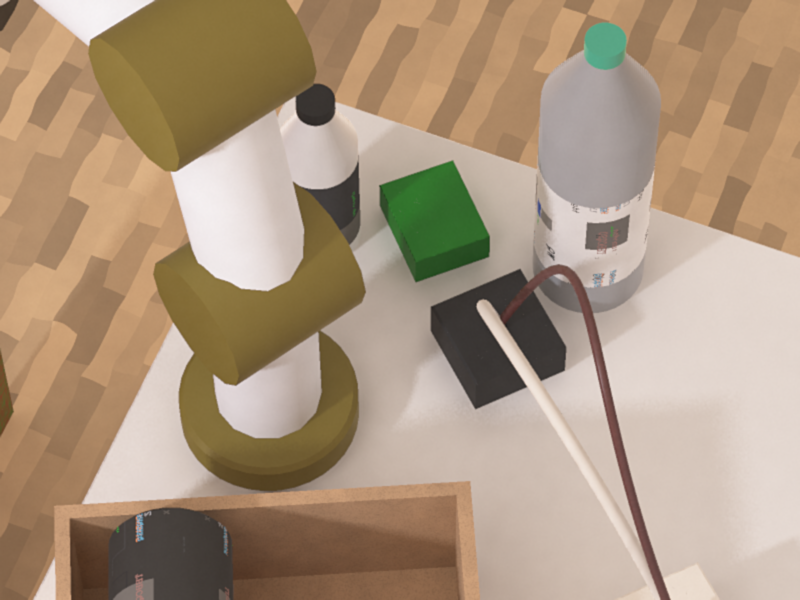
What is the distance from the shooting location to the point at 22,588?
11.444ft

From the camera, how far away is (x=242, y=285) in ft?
8.004

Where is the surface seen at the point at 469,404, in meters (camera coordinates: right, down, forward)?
(0.054, 0.080, 2.672)

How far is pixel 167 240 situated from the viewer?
3.695 metres

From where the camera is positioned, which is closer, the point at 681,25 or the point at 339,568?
the point at 339,568

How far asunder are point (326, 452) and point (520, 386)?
165 millimetres

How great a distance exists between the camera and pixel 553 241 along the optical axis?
2644mm

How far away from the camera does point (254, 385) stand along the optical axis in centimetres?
254.9

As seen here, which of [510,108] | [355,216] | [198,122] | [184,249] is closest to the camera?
[198,122]

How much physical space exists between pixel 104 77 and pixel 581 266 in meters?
0.484

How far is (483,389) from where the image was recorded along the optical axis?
264.6 cm

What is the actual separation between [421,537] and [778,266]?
0.391 m

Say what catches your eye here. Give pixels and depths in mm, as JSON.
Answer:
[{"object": "block", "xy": [434, 221], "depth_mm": 2719}]

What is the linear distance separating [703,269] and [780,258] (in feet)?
0.203

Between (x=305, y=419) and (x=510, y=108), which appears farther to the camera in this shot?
(x=510, y=108)

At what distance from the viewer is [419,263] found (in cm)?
270.4

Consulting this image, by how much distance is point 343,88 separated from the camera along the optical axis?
149.28 inches

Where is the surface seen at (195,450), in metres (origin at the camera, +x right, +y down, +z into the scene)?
(-0.155, 0.114, 2.634)
